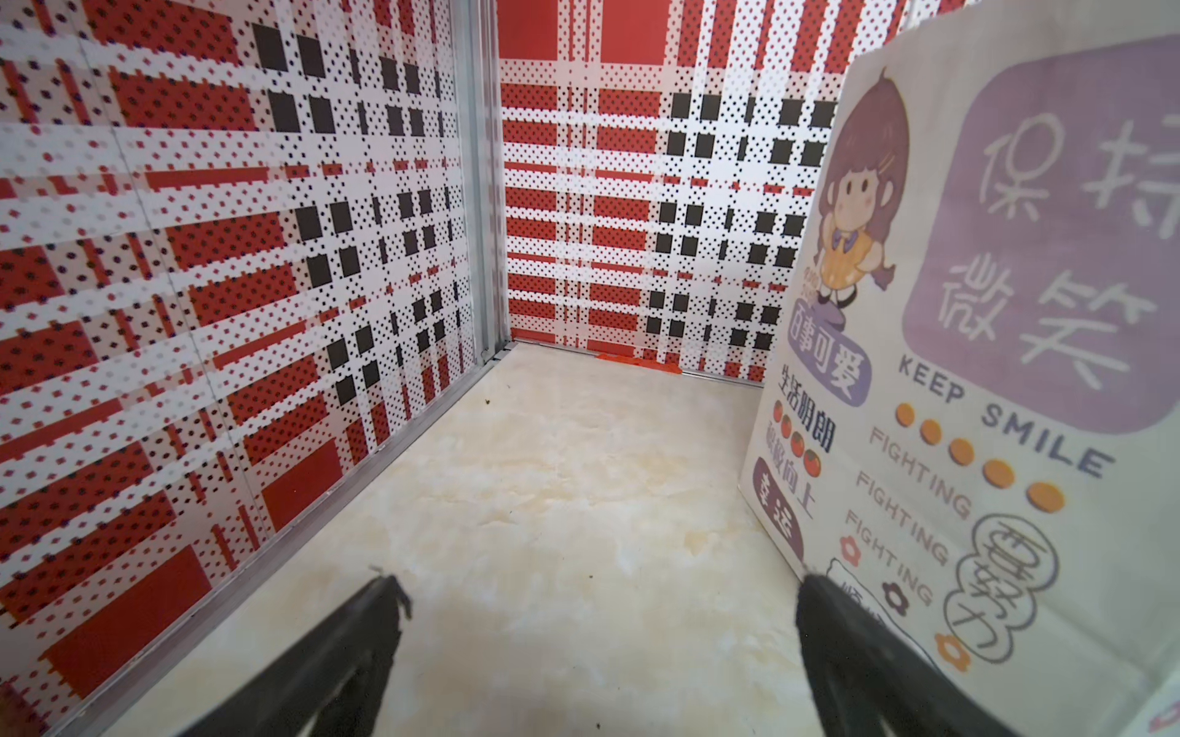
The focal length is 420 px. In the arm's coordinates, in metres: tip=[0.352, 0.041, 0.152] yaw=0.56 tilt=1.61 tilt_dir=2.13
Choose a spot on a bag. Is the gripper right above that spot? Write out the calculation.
Bag: pixel (996, 382)
Spot straight below the gripper: below the picture
Offset right in the picture ≈ 0.125 m
Offset up in the picture ≈ 0.051 m
Picture right, in the arm's axes = (cos(yaw), sin(yaw)) = (cos(0.56), sin(0.56)) = (0.847, 0.531)
Picture up, in the arm's axes = (-sin(yaw), cos(yaw)) = (-0.531, 0.847)
Move = offset right * picture right + offset up * picture up = 0.125 * (0.847, 0.531) + 0.051 * (-0.531, 0.847) = (0.079, 0.110) m
New position = tip + move = (0.352, 0.041) + (0.079, 0.110) = (0.431, 0.151) m
Distance to move = sqrt(0.079^2 + 0.110^2) = 0.135 m
Lined up (within 0.02 m)? 0.135 >= 0.02, so no
